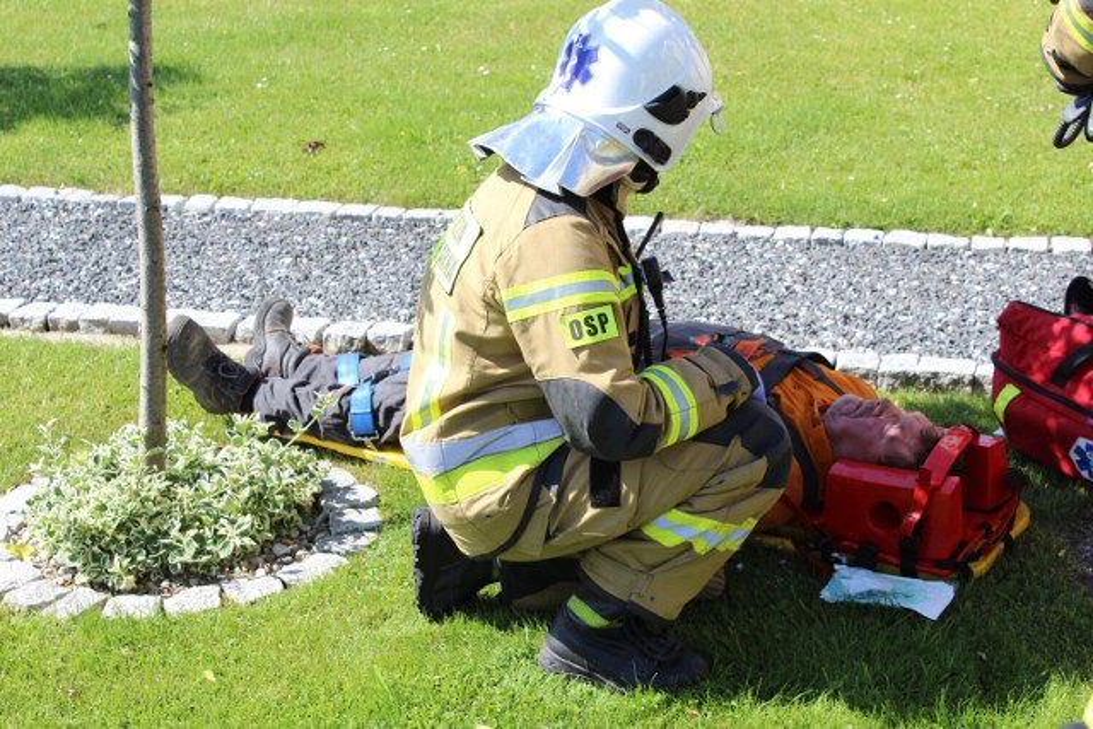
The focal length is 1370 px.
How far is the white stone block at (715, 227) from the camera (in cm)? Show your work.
Edges: (698, 228), (737, 228)
Physical size ~ 20.1 cm
Size in the image = 737 - 698 = 39 px
Distance from the camera = focal length * physical size / size in the image = 1370 * 20.1 / 39 = 706.1 cm
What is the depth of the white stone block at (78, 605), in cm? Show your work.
Edges: (42, 613), (106, 596)
Physical size ~ 20.2 cm
Size in the image = sqrt((106 - 42)**2 + (613 - 596)**2) = 66 px
Distance from the camera = focal length * physical size / size in the image = 1370 * 20.2 / 66 = 419.3 cm
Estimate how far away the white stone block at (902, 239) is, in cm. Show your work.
Edges: (884, 235), (926, 241)
Physical size ~ 21.0 cm
Size in the image = sqrt((926 - 884)**2 + (241 - 235)**2) = 42 px
Distance from the camera = focal length * physical size / size in the image = 1370 * 21.0 / 42 = 685.0 cm
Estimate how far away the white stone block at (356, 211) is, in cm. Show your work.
Edges: (336, 210), (376, 211)
Physical size ~ 21.7 cm
Size in the image = sqrt((376 - 336)**2 + (211 - 210)**2) = 40 px
Distance from the camera = focal length * physical size / size in the image = 1370 * 21.7 / 40 = 743.2 cm
